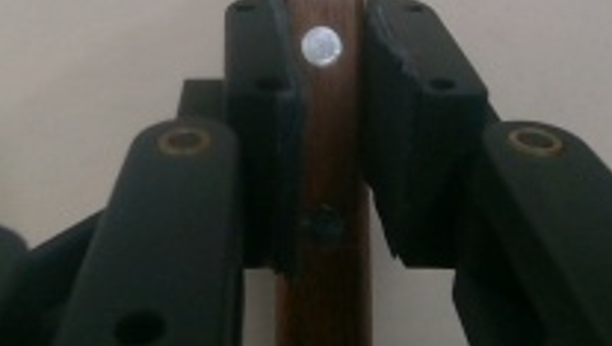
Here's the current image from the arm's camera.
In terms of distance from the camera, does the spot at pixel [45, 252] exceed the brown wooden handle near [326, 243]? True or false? false
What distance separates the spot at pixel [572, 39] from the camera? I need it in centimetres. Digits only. 13
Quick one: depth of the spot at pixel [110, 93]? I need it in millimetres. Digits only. 116
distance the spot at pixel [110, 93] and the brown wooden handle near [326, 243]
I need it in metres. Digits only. 0.05
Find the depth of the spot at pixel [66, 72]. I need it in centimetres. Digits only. 11
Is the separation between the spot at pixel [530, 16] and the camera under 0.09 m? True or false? false
